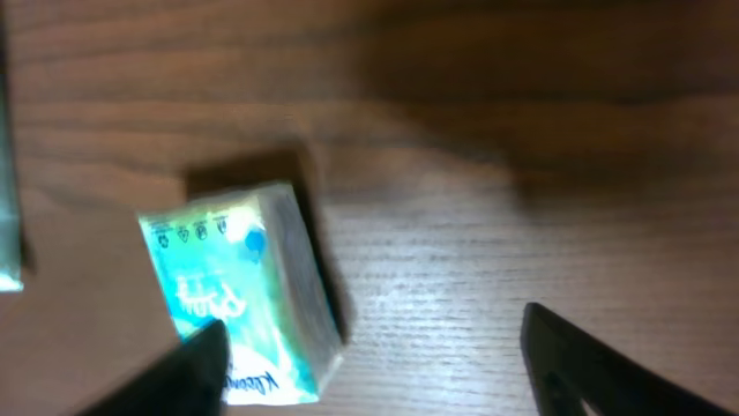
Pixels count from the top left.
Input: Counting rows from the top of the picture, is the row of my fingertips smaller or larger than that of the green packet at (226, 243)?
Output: larger
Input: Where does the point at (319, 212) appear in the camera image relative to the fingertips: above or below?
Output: above
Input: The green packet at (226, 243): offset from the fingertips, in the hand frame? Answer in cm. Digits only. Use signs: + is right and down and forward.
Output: [-4.3, -1.3, +2.8]
